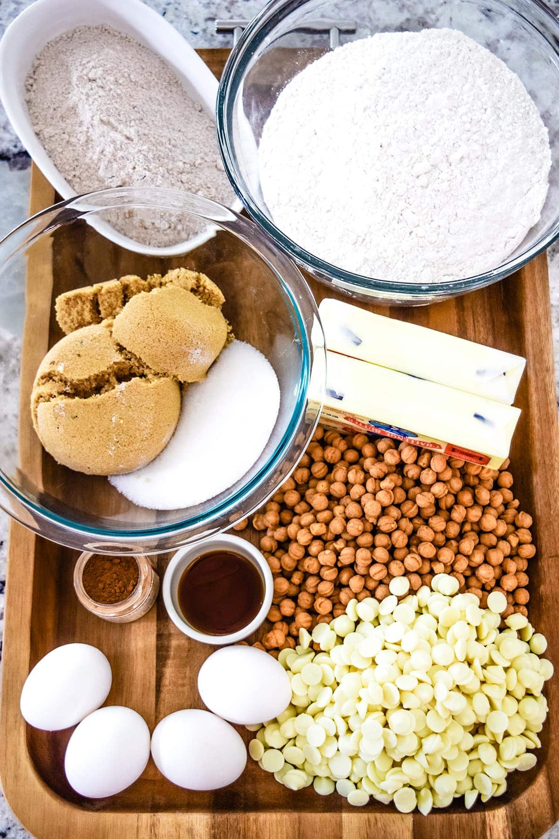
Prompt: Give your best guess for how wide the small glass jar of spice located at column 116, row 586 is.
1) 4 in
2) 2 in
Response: 2)

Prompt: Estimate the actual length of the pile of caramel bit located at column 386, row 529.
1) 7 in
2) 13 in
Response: 1)

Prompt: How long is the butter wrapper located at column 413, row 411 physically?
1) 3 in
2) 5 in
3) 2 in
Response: 2)

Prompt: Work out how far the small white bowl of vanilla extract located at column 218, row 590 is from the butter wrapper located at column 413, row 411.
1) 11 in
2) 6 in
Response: 2)

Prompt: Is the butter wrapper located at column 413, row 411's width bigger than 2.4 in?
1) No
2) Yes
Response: 1)

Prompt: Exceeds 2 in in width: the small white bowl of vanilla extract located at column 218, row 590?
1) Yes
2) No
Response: 1)

